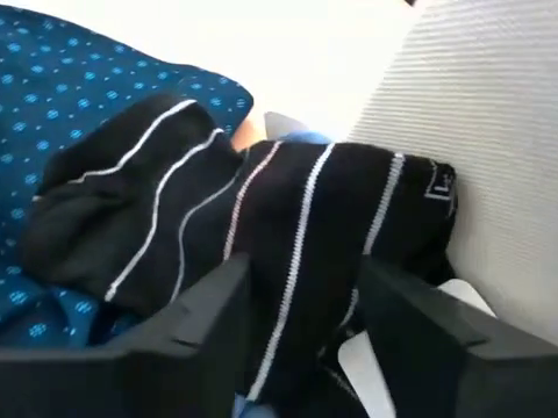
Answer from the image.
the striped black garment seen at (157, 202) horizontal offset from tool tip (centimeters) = left 5.2
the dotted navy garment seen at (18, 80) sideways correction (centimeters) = left 13.6
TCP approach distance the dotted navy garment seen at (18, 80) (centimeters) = 10.2
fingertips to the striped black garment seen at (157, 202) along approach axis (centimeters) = 3.5
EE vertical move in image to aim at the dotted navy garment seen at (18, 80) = up
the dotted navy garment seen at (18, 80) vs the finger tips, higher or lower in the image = higher
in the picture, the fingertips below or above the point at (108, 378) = above
